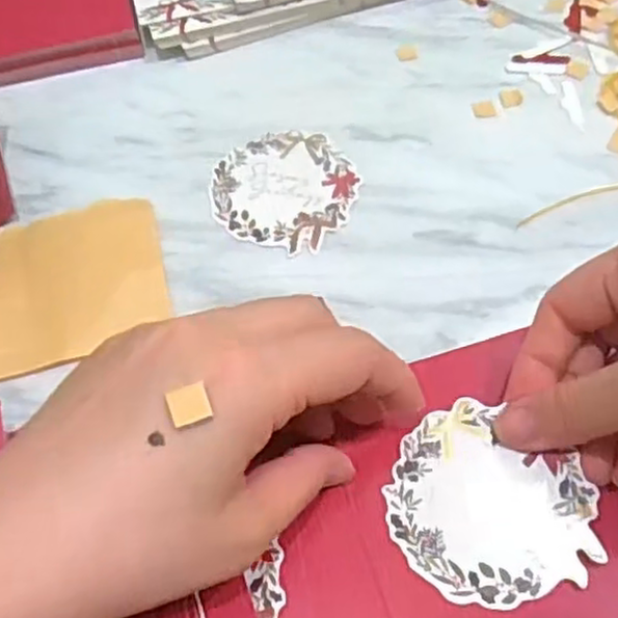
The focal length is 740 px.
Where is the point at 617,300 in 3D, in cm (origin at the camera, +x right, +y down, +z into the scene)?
(10.2, -0.3, 24.4)

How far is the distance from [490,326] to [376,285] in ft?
0.165

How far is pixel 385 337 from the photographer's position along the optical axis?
0.302 meters

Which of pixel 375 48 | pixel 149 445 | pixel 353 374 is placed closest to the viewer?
pixel 149 445

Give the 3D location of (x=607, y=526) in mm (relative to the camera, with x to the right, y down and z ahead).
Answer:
(102, 74, 252)

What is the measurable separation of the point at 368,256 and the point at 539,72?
0.143 m

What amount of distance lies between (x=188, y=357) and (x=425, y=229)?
0.159 meters

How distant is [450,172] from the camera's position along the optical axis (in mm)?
346

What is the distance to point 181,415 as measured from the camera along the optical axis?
0.195 m

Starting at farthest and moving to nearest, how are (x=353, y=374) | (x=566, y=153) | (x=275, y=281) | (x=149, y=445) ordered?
(x=566, y=153) > (x=275, y=281) > (x=353, y=374) > (x=149, y=445)

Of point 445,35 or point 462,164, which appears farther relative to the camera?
point 445,35

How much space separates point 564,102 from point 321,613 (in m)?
0.266

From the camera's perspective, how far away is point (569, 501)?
0.254m

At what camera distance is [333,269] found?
31.9cm

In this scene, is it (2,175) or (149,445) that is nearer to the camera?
(149,445)

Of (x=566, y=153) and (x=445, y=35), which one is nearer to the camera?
(x=566, y=153)

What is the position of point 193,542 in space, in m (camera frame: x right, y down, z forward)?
(-0.032, 0.064, 0.203)

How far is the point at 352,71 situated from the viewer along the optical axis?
0.387 m

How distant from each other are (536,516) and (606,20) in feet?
0.905

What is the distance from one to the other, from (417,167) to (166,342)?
0.180 meters

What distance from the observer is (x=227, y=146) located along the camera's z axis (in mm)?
364

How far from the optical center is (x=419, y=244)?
326 millimetres

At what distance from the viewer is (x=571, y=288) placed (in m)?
0.257
